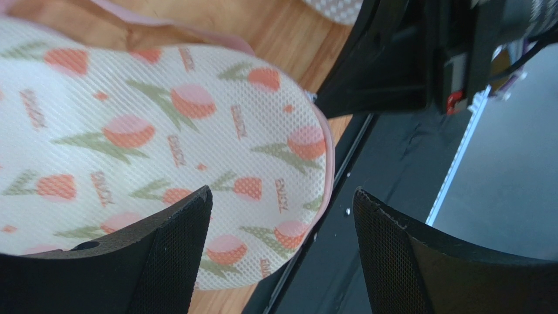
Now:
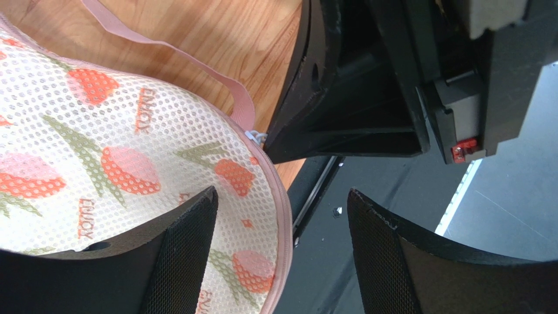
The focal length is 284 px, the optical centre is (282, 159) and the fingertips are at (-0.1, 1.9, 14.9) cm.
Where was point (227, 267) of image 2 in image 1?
[270, 239]
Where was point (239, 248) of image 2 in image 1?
[281, 220]
